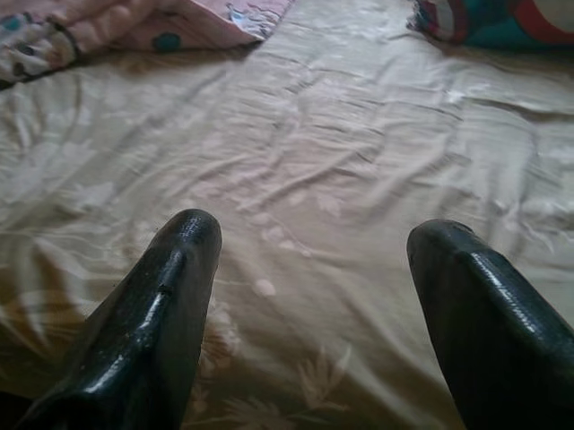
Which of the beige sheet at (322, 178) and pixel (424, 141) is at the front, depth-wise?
beige sheet at (322, 178)
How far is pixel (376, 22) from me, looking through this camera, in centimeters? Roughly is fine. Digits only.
95
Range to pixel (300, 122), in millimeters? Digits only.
589
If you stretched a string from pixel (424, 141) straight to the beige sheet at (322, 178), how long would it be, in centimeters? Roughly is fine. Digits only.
22
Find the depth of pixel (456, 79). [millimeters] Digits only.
775
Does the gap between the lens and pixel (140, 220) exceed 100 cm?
No.
